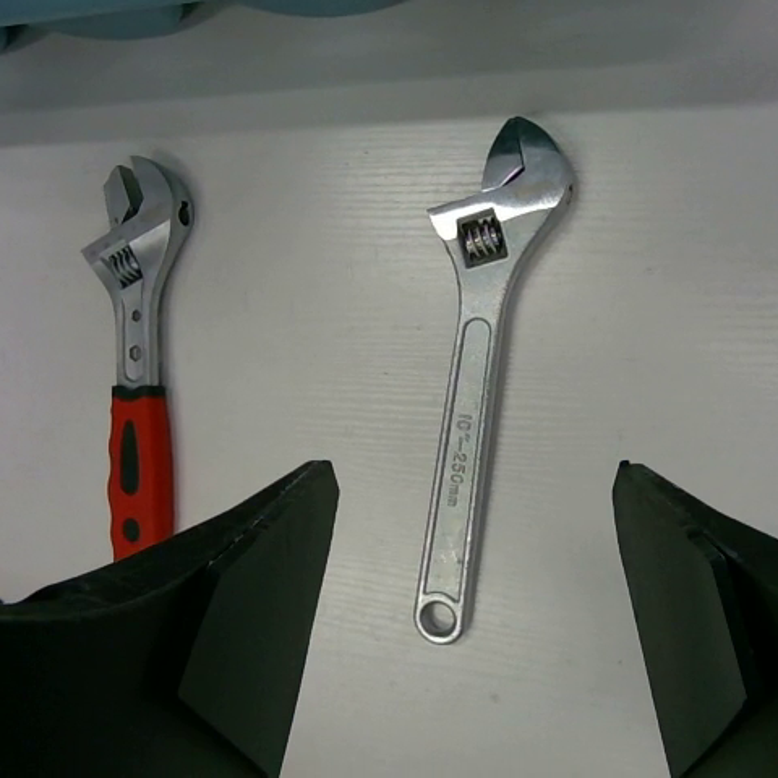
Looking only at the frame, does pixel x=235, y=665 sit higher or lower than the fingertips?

lower

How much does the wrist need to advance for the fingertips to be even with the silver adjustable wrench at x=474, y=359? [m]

0.120

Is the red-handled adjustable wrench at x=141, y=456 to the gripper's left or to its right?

left

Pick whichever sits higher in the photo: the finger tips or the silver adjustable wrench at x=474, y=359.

the silver adjustable wrench at x=474, y=359

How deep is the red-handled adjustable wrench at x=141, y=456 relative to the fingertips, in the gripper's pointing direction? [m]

0.112

